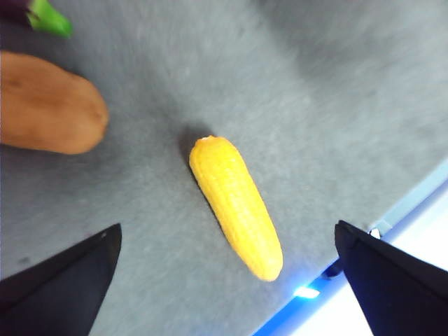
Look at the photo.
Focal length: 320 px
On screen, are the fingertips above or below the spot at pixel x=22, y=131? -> Below.
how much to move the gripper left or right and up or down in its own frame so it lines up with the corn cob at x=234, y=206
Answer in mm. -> Right: 4 mm / down: 46 mm.
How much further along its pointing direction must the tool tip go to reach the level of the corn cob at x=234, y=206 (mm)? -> 113 mm.
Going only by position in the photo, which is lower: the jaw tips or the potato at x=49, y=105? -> The jaw tips.
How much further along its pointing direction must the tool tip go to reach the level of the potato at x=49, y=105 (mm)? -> 84 mm.
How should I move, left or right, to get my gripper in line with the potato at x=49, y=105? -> Left.
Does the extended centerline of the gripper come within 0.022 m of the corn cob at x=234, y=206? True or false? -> False.
